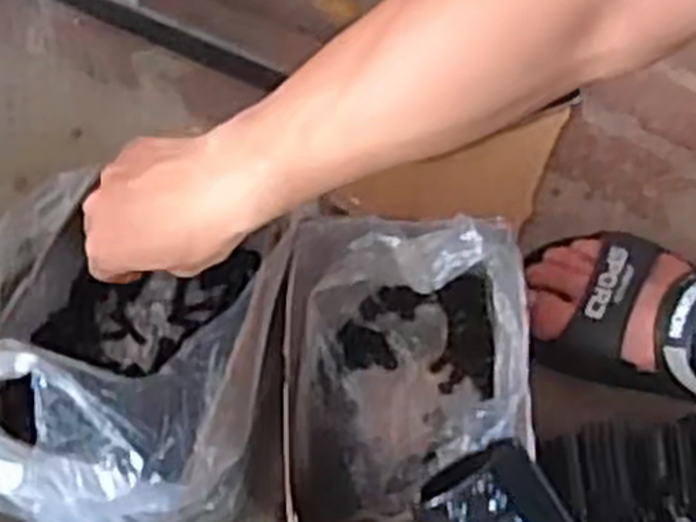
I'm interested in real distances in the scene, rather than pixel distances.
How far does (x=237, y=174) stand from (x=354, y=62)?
91 millimetres

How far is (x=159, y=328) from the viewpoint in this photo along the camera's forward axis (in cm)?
70.4

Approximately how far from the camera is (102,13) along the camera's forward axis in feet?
2.653

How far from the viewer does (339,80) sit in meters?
0.478

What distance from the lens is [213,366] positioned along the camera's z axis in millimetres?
590

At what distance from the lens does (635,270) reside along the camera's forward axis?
0.678 meters

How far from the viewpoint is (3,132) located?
76.3cm

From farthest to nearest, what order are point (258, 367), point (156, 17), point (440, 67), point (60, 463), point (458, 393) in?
1. point (156, 17)
2. point (458, 393)
3. point (258, 367)
4. point (60, 463)
5. point (440, 67)

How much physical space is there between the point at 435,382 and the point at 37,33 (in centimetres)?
42.8

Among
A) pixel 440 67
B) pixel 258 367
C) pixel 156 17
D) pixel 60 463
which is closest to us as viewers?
pixel 440 67

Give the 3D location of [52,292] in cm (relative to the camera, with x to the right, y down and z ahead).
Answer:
(-20.1, 2.1, 67.7)

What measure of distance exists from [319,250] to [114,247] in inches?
6.24

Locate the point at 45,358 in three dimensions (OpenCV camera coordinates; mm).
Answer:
(-168, 54, 550)

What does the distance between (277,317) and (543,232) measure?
0.698 feet

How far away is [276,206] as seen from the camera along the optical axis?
526 mm

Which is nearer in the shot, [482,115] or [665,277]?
[482,115]

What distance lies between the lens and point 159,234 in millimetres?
556

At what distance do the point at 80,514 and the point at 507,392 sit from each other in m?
0.262

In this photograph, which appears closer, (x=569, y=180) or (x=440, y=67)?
(x=440, y=67)

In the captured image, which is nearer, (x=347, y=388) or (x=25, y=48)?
(x=347, y=388)

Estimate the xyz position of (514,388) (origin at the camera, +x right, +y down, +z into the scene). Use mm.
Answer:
(101, 77, 608)

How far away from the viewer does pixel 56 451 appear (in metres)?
0.557

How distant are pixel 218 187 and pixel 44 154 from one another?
0.288 meters
